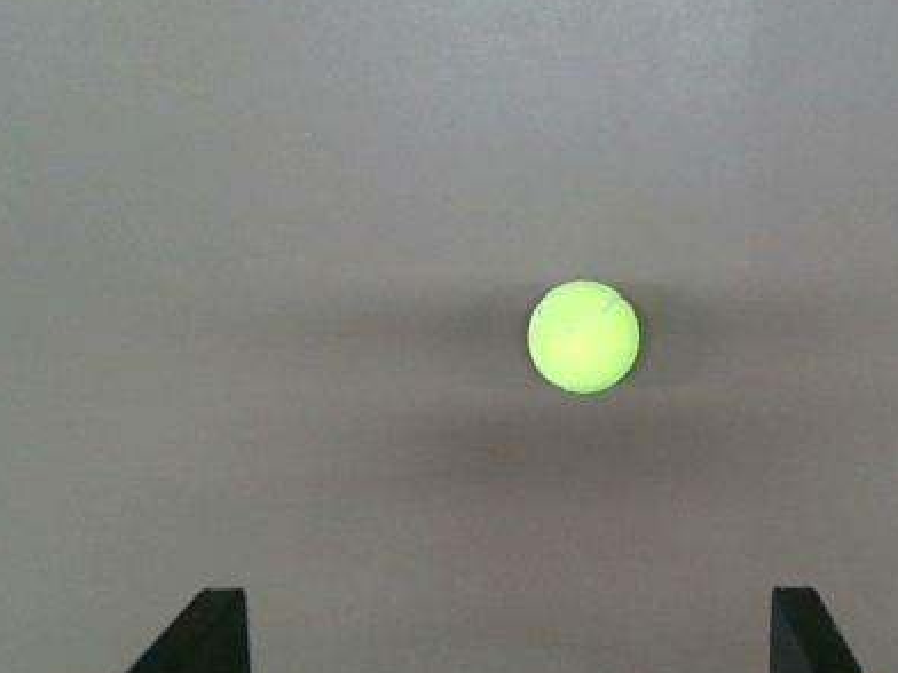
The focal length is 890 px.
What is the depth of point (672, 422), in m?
0.555
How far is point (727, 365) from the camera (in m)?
0.547
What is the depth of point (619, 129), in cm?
52.4
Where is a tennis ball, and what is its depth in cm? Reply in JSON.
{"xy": [585, 339], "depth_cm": 48.9}
